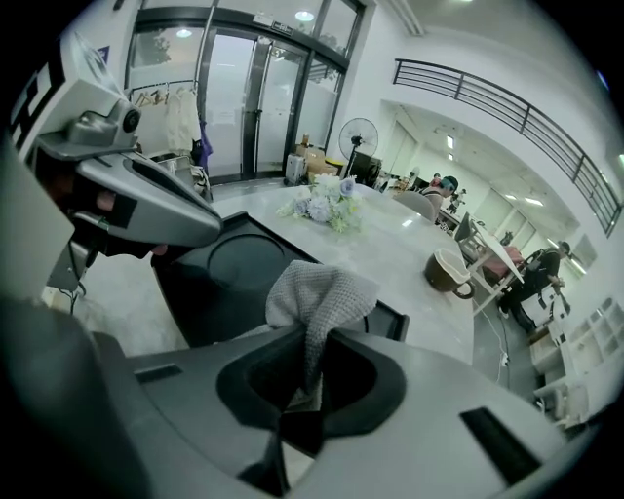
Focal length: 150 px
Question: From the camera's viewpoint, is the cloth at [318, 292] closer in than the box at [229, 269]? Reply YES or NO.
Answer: YES

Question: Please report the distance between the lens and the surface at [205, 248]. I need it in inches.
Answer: The depth is 5.7 inches.

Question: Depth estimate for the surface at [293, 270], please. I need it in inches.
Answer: It's roughly 4.7 inches from the lens.

